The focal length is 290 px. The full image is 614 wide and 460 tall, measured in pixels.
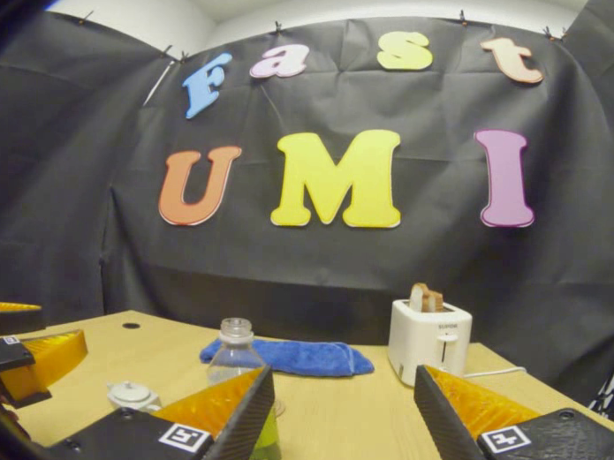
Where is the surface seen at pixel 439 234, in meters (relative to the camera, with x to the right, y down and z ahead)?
(0.317, 0.010, 0.626)

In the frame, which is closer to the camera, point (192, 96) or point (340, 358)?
point (340, 358)

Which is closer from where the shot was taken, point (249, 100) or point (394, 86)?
point (394, 86)

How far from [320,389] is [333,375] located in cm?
6.2

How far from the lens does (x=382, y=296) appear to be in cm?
65.8

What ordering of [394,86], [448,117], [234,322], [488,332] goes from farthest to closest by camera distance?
[394,86] → [448,117] → [488,332] → [234,322]

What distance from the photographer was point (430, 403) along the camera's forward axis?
9.5 centimetres

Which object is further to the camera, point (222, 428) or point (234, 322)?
point (234, 322)

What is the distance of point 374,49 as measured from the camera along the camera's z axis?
831 mm

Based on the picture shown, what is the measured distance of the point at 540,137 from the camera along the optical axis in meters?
0.550

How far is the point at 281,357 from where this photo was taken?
0.549 metres

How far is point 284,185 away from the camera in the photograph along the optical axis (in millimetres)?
794

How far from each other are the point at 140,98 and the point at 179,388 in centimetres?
147.5

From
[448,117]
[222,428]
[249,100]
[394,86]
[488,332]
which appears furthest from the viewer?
[249,100]

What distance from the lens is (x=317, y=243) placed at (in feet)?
2.392

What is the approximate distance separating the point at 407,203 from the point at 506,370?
1.672ft

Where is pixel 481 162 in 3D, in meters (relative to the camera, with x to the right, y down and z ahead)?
(0.442, -0.207, 0.610)

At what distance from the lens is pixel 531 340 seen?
1.624ft

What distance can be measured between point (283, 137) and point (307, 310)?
584mm

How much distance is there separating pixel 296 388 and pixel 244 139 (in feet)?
2.719

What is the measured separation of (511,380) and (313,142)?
84.7 centimetres

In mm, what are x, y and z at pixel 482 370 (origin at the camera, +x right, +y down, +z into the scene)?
(353, 331, 431)

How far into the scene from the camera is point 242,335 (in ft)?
0.739
